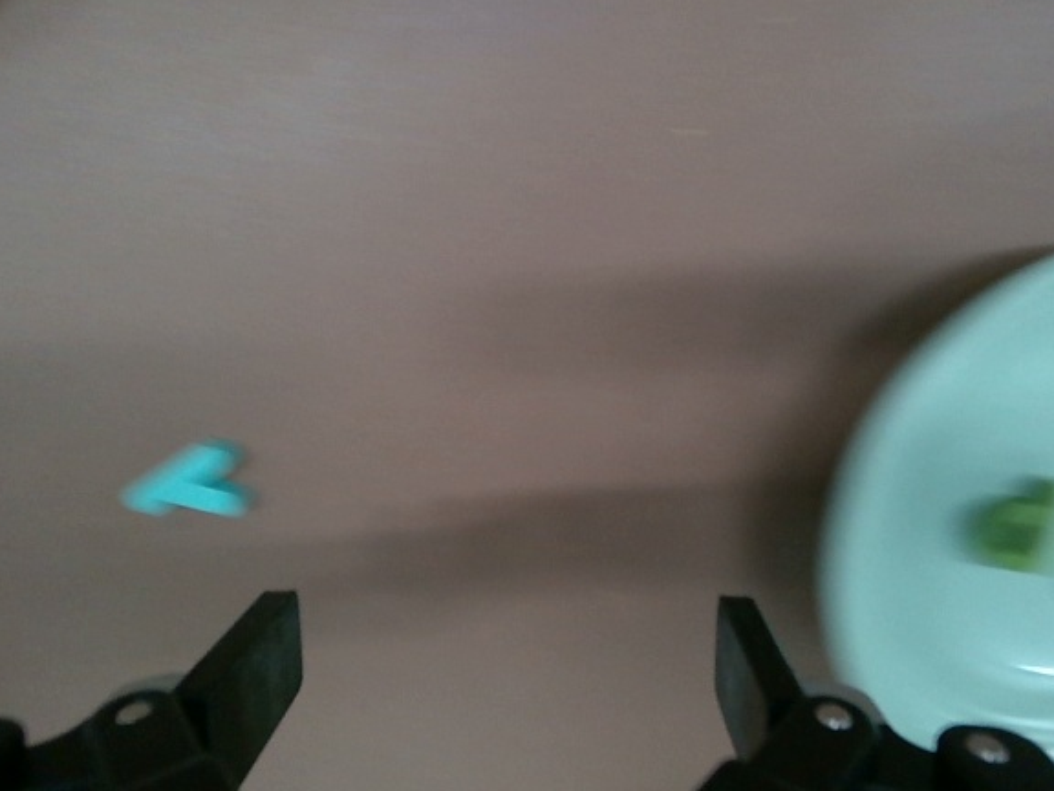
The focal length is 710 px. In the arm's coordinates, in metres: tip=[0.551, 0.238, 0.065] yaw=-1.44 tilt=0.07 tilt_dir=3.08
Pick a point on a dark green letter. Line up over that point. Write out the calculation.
Dark green letter: pixel (1023, 522)
Spot straight below the gripper: (528, 494)
Offset right in the image ≈ 0.161 m
Offset up in the image ≈ -0.009 m
Image right, in the arm's axes = (cos(yaw), sin(yaw)) = (cos(-1.44), sin(-1.44)) = (0.130, -0.991)
Image up, in the arm's axes = (-sin(yaw), cos(yaw)) = (0.991, 0.130)
Move = offset right × image right + offset up × image up = 0.161 × (0.130, -0.991) + (-0.009) × (0.991, 0.130) = (0.012, -0.161) m
Goal = tip + move = (0.551, 0.238) + (0.012, -0.161) = (0.563, 0.077) m
Distance to move = √(0.012² + (-0.161)²) = 0.161 m
Lined up to begin with (within 0.02 m)? 0.161 ≥ 0.02, so no
